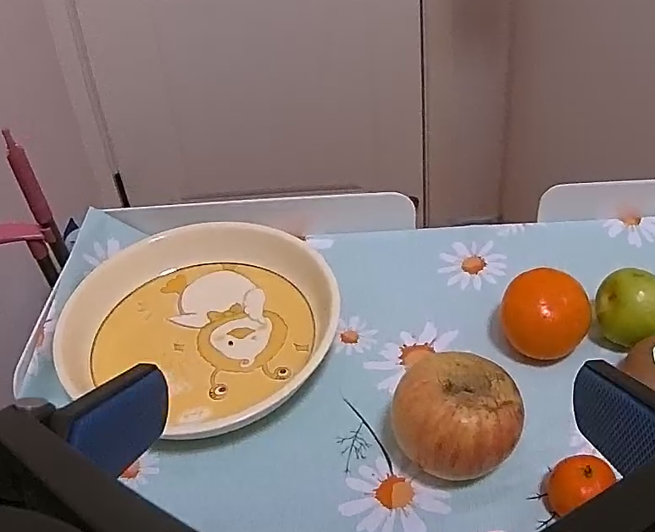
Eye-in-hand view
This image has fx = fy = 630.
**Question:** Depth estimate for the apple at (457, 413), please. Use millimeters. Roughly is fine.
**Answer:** 309

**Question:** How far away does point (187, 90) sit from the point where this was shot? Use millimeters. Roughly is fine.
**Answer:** 1376

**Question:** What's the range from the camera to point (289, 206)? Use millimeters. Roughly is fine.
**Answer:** 512

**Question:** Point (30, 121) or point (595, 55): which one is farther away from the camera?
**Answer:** point (30, 121)

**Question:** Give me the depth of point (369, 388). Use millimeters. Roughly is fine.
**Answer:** 405

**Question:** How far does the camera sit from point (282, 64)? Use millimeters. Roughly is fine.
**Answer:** 1331

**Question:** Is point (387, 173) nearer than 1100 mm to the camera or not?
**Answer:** No.

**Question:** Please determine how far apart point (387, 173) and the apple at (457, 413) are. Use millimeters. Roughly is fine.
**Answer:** 1237

